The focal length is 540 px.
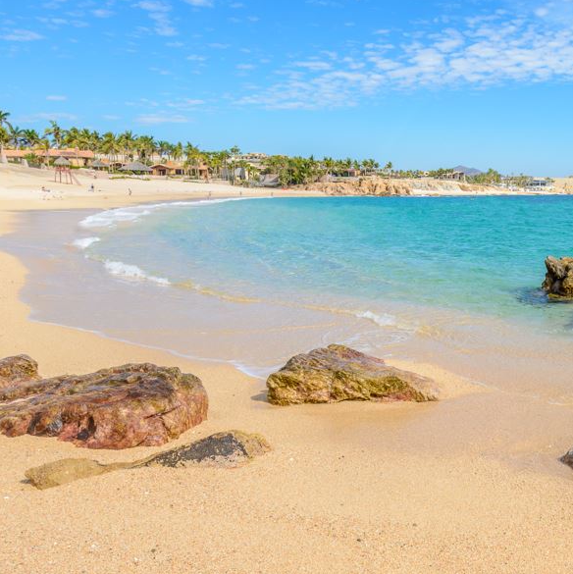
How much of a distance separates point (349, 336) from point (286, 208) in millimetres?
64696

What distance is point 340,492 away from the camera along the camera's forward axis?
5.38m

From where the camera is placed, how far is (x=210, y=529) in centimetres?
464

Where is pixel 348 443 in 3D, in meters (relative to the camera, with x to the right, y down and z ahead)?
(0.78, 1.94, 6.65)

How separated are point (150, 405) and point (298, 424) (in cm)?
196

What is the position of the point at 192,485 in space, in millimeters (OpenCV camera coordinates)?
(-924, 1968, 5380)

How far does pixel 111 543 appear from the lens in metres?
4.41

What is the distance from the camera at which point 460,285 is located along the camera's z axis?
1831 centimetres

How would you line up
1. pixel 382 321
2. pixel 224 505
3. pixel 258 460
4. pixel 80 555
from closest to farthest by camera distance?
pixel 80 555
pixel 224 505
pixel 258 460
pixel 382 321

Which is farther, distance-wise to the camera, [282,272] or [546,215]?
[546,215]

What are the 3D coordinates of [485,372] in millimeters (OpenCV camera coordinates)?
(3514, 1511, 9348)

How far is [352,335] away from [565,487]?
6785mm

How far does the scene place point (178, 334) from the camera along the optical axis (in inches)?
470

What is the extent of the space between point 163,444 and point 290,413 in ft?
6.34

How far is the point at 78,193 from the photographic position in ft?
235

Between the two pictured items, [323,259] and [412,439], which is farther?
[323,259]

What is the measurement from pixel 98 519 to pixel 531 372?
7513 mm

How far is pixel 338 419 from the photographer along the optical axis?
738 centimetres

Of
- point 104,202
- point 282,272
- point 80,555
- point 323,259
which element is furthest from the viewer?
point 104,202

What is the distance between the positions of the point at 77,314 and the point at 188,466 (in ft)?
29.2

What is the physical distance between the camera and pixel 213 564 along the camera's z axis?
4164 millimetres

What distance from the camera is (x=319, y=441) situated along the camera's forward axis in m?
6.69
